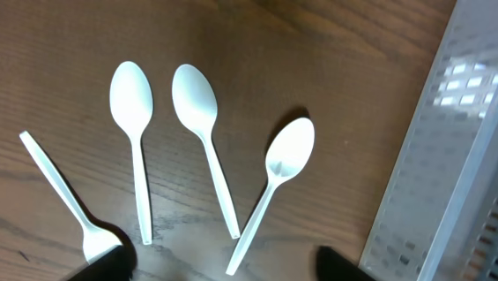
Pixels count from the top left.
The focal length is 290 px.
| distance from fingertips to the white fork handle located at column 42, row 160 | 23 cm |
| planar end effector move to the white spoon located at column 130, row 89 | left by 8 cm, up by 2 cm |
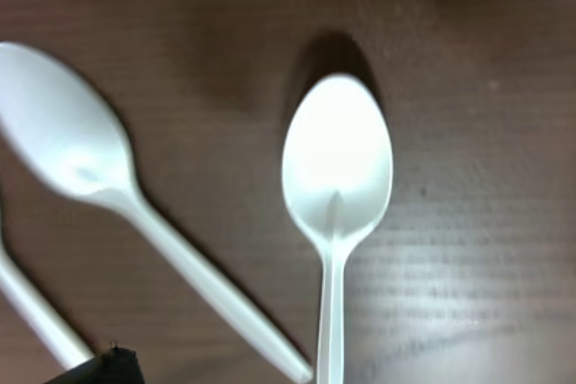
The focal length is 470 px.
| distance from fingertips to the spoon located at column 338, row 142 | 8 cm |
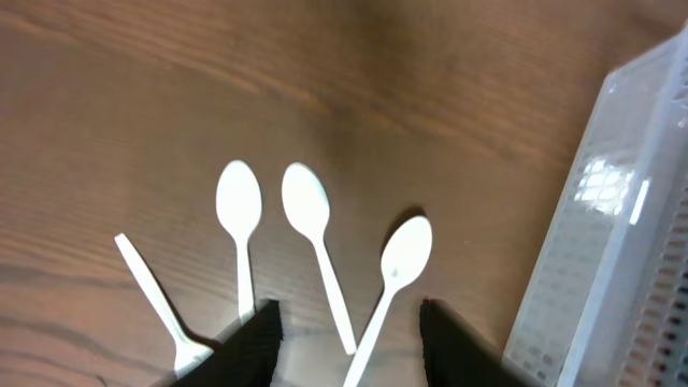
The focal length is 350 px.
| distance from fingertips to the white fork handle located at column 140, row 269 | 26 cm |
